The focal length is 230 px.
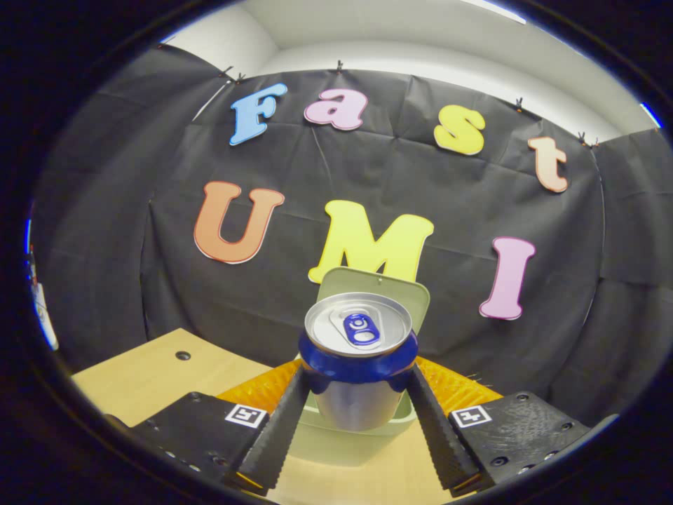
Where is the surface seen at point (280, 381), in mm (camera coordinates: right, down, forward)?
(-33, 79, 101)

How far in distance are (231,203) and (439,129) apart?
772 millimetres

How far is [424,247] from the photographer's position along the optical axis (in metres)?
0.65

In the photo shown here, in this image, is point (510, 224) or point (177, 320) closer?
point (510, 224)

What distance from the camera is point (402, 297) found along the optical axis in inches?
14.25

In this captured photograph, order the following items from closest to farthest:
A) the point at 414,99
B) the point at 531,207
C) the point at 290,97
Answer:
the point at 531,207, the point at 414,99, the point at 290,97

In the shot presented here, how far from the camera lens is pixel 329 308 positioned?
115 millimetres

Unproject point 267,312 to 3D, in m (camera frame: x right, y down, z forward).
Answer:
(-0.230, 0.218, 0.687)

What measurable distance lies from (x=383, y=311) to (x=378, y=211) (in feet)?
1.97

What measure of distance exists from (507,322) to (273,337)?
793 mm

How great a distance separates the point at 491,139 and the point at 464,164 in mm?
186

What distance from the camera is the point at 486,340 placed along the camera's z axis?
569mm

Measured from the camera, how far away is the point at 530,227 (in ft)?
1.74

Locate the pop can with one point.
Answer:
(358, 364)

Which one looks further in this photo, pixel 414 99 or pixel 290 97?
pixel 290 97

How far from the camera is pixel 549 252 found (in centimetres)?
49.5

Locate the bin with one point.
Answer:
(359, 438)

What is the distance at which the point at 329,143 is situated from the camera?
693 mm

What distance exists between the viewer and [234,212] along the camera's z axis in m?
0.69
